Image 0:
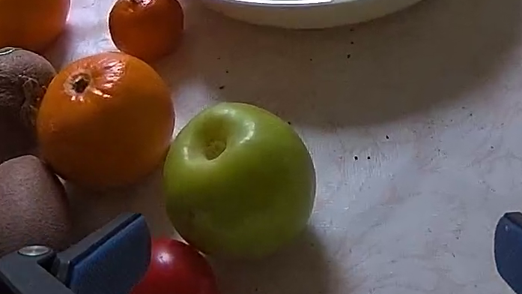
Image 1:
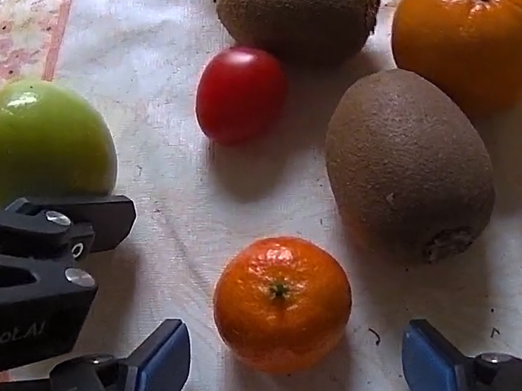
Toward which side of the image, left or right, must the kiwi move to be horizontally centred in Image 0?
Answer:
Right
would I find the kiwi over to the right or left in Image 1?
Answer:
Right
